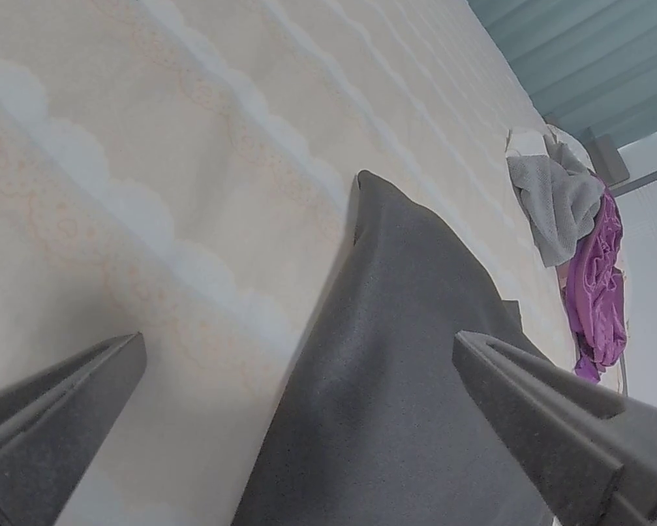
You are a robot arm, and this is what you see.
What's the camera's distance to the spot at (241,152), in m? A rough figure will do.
Depth: 0.13 m.

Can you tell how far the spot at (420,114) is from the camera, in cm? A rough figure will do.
27 cm or so.

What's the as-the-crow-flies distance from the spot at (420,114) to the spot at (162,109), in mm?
The distance is about 225 mm.

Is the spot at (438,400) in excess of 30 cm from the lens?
No

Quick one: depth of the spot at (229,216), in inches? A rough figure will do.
That's 5 in.

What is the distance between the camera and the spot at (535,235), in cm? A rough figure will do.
Approximately 43 cm.

